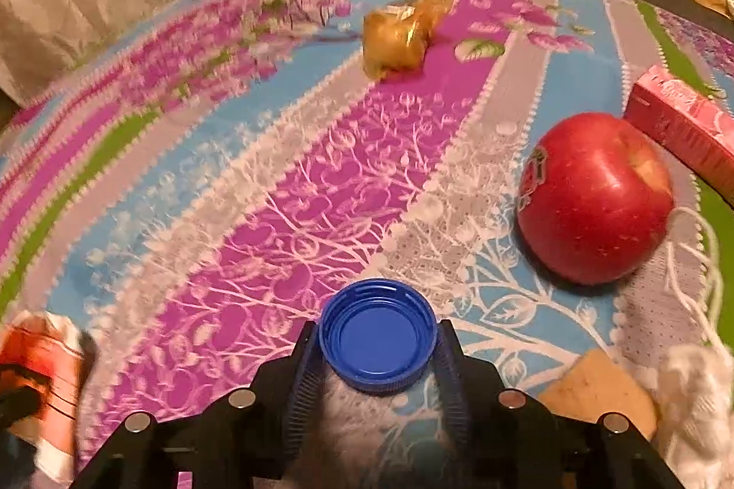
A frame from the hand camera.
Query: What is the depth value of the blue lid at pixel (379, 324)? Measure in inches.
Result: 5.1 inches
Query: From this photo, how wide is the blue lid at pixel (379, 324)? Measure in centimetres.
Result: 4.0 centimetres
